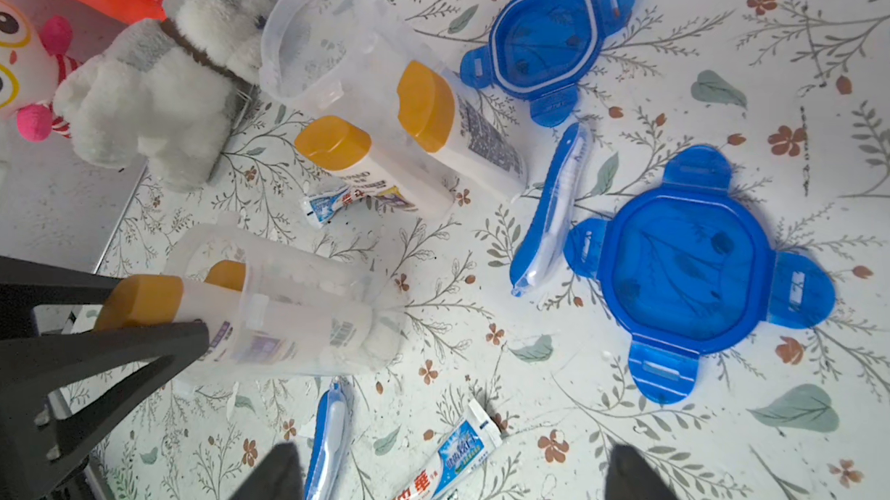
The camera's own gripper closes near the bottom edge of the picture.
Operator: how far are the fingertips from the toothpaste tube at (434, 480)? Give it in inches. Answer in JSON.
Robot: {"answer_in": 8.9}
Operator: Measured only along the gripper's pointing direction, how far away from the fingertips is the toothbrush at (323, 466)? Give it in inches. Answer in JSON.
Robot: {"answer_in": 6.4}
Operator: Quick one: lateral offset from the jaws to the toothbrush at (323, 466)? Give it in inches. Answer in JSON. Count right as positive.
Robot: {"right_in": -3.6}
